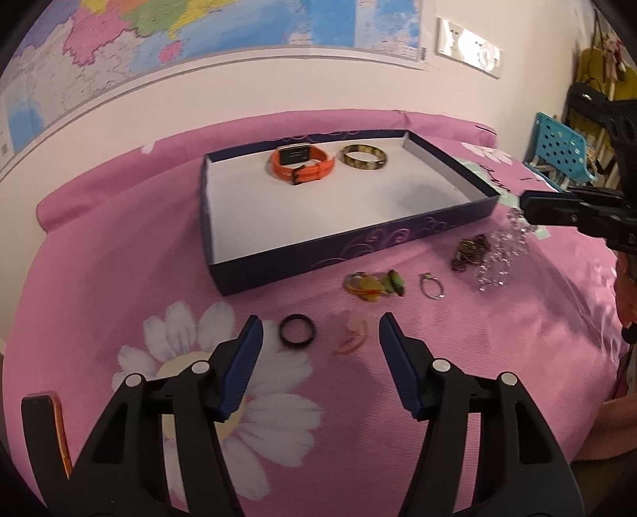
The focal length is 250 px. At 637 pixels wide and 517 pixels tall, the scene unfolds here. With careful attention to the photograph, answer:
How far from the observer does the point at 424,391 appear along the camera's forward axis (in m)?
0.067

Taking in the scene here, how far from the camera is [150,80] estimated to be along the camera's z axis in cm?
20.8

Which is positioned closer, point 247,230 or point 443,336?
point 443,336

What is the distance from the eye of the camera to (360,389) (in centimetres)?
12.0

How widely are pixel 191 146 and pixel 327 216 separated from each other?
23.8 cm

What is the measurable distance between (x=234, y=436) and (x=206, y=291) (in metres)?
0.100

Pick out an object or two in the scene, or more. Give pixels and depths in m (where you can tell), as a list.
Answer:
- chair (557, 149)
- black ring (297, 329)
- navy tray (342, 249): 0.170 m

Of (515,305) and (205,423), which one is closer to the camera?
(205,423)

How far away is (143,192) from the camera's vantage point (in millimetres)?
234

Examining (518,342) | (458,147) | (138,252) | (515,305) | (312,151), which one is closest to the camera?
(518,342)

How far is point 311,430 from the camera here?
0.338 ft

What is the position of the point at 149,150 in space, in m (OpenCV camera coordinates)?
(-0.248, -0.154, 0.265)

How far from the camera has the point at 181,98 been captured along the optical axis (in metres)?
0.251

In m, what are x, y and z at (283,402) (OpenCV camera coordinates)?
(-0.020, 0.078, 0.113)

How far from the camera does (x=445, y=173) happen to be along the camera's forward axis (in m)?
0.287

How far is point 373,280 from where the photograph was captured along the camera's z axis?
16.3 centimetres

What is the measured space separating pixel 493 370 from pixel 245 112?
0.414 metres

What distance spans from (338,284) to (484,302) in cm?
11.8
